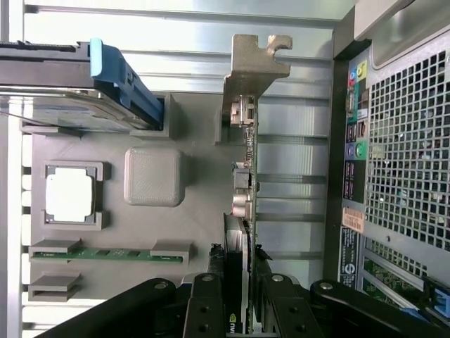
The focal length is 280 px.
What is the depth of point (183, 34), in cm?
27.6
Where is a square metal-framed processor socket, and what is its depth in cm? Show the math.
Location: (74, 182)
Edges: (73, 230), (74, 161)
Size in the image = sqrt((74 - 73)^2 + (230 - 161)^2) = 69 px
Real size: about 6.5 cm
Distance = focal length * real size / size in the image = 280 * 6.5 / 69 = 26.4 cm
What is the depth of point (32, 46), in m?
0.122
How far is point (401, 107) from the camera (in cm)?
18.7
